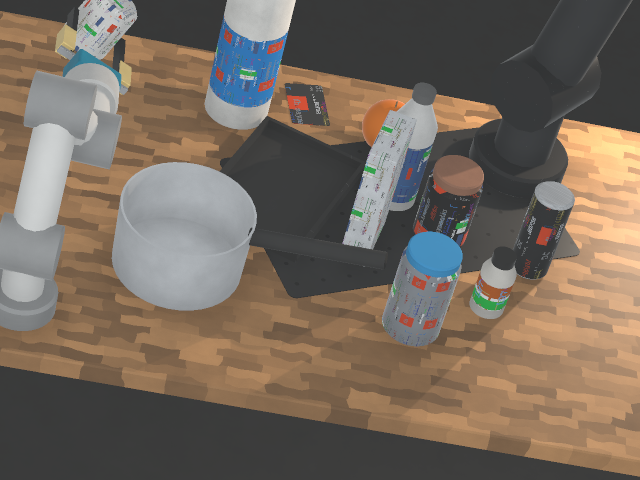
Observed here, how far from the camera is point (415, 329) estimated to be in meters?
2.620

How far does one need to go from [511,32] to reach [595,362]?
2029mm

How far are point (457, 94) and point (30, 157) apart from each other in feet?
6.799

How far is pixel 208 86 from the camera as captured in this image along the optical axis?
9.469 feet

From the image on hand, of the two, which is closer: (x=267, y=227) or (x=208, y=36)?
(x=267, y=227)

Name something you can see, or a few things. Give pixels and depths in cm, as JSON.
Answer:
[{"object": "jar", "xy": [450, 198], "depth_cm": 271.3}, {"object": "card", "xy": [307, 104], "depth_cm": 295.0}]

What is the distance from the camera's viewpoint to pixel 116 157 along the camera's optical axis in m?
2.790

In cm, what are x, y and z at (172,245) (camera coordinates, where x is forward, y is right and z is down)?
(268.5, -18.7, 0.7)

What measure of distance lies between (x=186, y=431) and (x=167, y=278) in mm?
1067

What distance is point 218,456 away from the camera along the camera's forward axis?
3.576 metres

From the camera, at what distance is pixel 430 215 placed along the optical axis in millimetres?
2745

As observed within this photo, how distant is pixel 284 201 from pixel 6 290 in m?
0.439

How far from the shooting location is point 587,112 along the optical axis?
4.477 m

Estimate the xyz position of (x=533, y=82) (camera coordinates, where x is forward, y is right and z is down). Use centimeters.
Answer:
(277.9, 28.0, -20.7)

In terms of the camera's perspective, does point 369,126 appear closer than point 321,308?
No

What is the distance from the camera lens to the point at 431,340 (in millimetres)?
2646

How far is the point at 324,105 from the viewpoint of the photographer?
9.699 ft

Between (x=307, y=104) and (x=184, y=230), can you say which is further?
(x=307, y=104)
